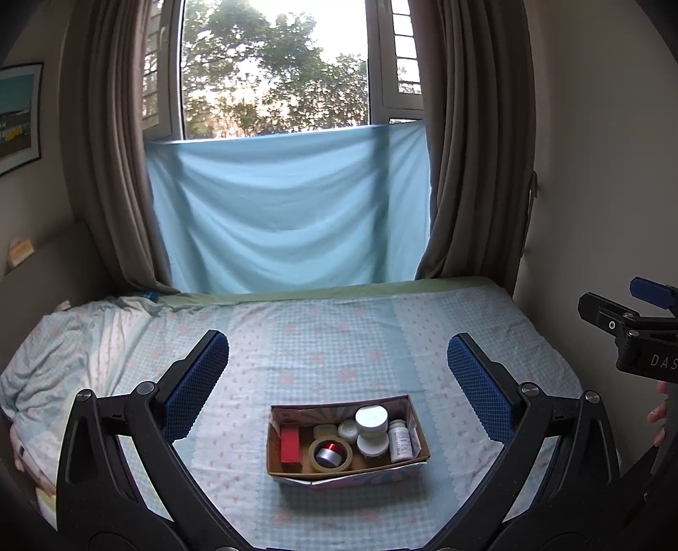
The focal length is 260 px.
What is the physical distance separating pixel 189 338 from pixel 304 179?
77.8cm

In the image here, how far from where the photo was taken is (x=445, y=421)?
20.66 inches

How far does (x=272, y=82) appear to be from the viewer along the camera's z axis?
2.908 ft

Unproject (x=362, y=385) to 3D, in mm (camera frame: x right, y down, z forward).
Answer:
(62, 340, 648)

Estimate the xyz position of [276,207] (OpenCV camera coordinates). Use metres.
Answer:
(-0.275, -0.229, 1.101)

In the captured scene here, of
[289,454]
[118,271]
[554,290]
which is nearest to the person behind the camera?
[289,454]

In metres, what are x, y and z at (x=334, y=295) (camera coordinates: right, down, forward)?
(-0.018, 0.134, 1.003)

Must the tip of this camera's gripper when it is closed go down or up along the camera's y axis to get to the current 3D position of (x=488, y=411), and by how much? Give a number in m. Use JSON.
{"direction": "down", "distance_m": 0.021}

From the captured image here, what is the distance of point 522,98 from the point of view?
703mm

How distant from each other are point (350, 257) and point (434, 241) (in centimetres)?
40.4

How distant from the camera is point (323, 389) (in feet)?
2.107

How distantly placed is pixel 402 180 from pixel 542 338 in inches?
34.17

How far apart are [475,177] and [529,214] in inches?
12.93

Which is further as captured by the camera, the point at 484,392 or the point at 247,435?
the point at 247,435

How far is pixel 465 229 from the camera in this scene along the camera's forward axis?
95.3cm

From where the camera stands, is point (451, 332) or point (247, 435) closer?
point (247, 435)

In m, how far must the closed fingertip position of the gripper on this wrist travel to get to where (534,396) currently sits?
0.097

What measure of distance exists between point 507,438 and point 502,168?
1.100m

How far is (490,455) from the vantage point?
40.9 centimetres

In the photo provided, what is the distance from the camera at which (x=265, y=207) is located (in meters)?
1.096

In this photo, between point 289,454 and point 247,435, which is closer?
point 289,454

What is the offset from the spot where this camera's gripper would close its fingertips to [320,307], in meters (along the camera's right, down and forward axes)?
(-0.069, 0.137, 0.805)

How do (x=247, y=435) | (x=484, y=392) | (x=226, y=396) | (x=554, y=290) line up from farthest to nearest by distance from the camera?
(x=554, y=290) > (x=226, y=396) > (x=247, y=435) > (x=484, y=392)

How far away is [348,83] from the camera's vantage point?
0.916 metres

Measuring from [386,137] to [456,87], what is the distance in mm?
381

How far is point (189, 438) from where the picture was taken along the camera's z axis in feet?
1.537

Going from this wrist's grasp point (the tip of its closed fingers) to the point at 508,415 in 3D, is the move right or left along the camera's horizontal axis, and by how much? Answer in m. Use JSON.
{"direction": "right", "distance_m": 0.055}
